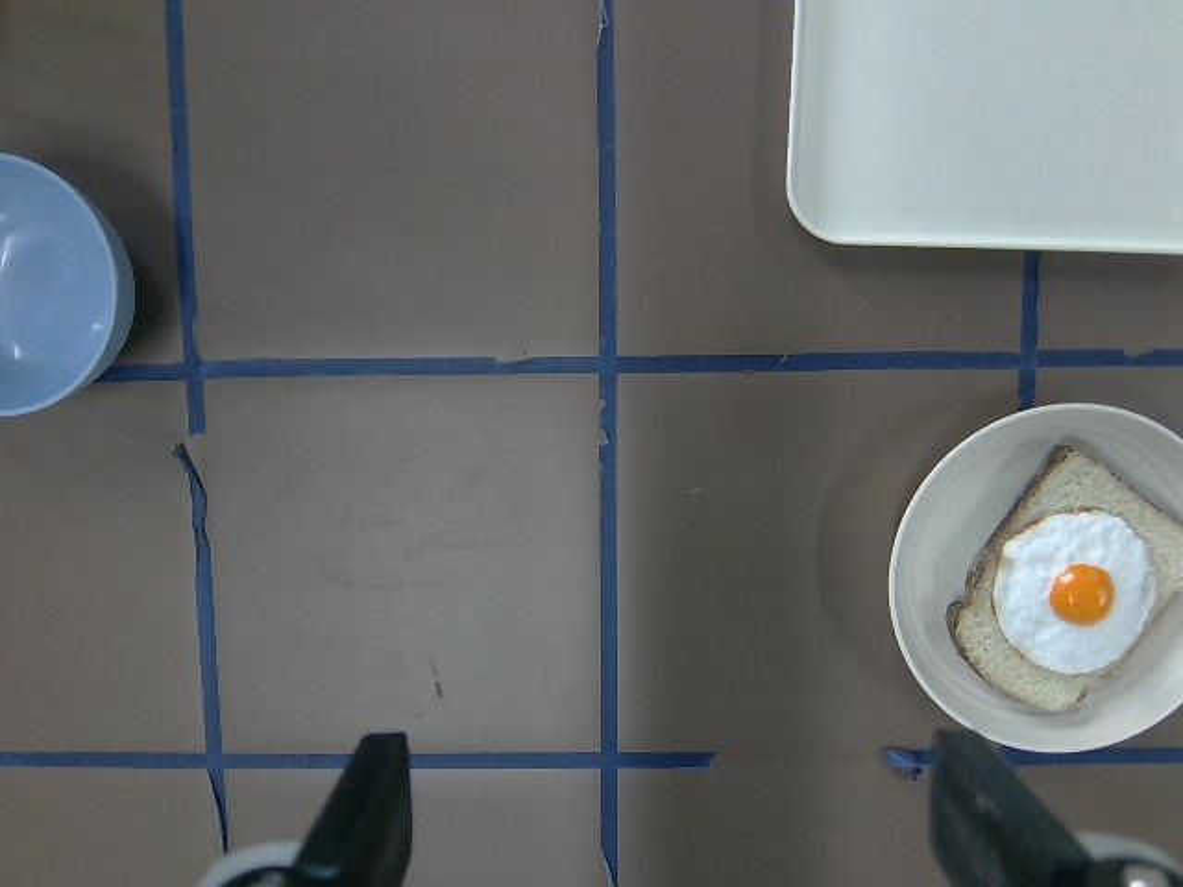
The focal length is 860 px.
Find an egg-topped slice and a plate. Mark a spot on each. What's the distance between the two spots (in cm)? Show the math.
Egg-topped slice: at (1074, 583), depth ≈ 46.9 cm
Plate: at (975, 485), depth ≈ 49.1 cm
Difference across the image ≈ 7.0 cm
Depth difference = 49.1 - 46.9 = 2.2 cm
Straight-line distance = sqrt(difference across the image^2 + depth difference^2) = sqrt(7.0^2 + 2.2^2) = 7.3 cm
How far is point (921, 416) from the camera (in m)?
0.494
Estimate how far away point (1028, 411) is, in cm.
46.5
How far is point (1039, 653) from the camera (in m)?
0.481
